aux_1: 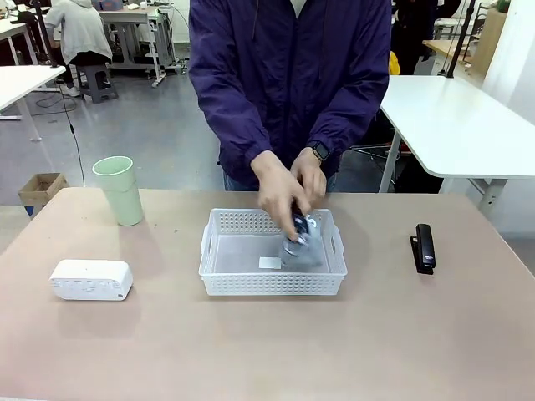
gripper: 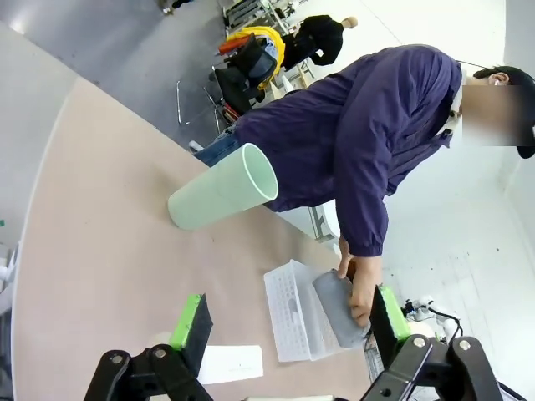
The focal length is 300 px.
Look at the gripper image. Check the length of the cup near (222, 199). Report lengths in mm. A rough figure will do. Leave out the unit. 175
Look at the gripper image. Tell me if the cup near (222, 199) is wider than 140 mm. No.
